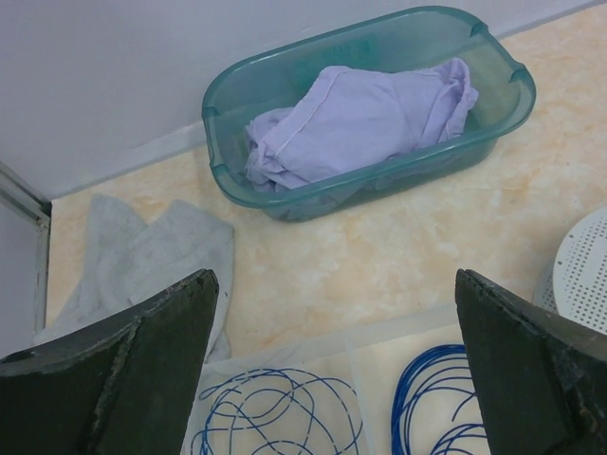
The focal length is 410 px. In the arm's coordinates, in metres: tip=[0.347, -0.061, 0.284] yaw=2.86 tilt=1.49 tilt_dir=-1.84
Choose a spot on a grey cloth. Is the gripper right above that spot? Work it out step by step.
Grey cloth: pixel (142, 256)
Where the gripper would land: (386, 419)
Gap right in the picture ≈ -0.269 m
Gap up in the picture ≈ 0.177 m
Picture right, in the arm's axes = (cos(yaw), sin(yaw)) = (cos(2.86), sin(2.86)) = (-0.961, 0.278)
Picture up, in the arm's axes = (-sin(yaw), cos(yaw)) = (-0.278, -0.961)
Move = gap right × picture right + gap up × picture up = -0.269 × (-0.961, 0.278) + 0.177 × (-0.278, -0.961) = (0.209, -0.245) m
Target = tip + move = (0.347, -0.061) + (0.209, -0.245) = (0.556, -0.306) m
Distance to move = √(0.209² + (-0.245)²) = 0.322 m
Lined up (within 0.02 m)? 0.322 ≥ 0.02, so no
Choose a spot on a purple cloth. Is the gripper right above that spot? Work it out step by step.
Purple cloth: pixel (368, 116)
Where the gripper would land: (386, 419)
Gap right in the picture ≈ 0.007 m (as if seen from straight overhead; perspective puts the point's pixel left of the landing spot)
Gap up in the picture ≈ 0.287 m
Picture right, in the arm's axes = (cos(yaw), sin(yaw)) = (cos(2.86), sin(2.86)) = (-0.961, 0.278)
Picture up, in the arm's axes = (-sin(yaw), cos(yaw)) = (-0.278, -0.961)
Move = gap right × picture right + gap up × picture up = 0.007 × (-0.961, 0.278) + 0.287 × (-0.278, -0.961) = (-0.087, -0.274) m
Target = tip + move = (0.347, -0.061) + (-0.087, -0.274) = (0.260, -0.335) m
Distance to move = √((-0.087)² + (-0.274)²) = 0.287 m
Lined up (within 0.02 m)? 0.287 ≥ 0.02, so no
